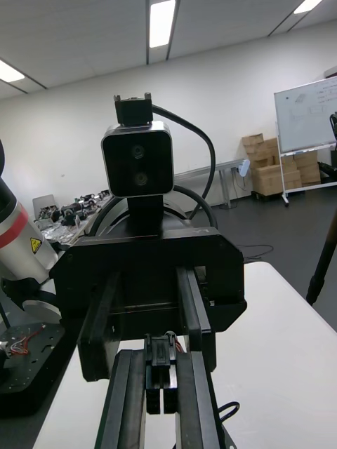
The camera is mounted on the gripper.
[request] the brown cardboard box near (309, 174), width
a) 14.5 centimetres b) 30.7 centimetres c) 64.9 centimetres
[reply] b
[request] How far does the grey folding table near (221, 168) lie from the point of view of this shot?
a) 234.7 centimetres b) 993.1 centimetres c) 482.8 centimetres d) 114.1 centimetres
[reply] c
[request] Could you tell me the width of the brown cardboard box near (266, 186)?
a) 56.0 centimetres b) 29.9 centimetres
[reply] b
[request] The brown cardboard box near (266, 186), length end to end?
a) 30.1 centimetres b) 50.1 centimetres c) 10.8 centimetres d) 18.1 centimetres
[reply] b
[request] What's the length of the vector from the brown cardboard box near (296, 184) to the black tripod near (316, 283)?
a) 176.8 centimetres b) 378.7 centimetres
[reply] b
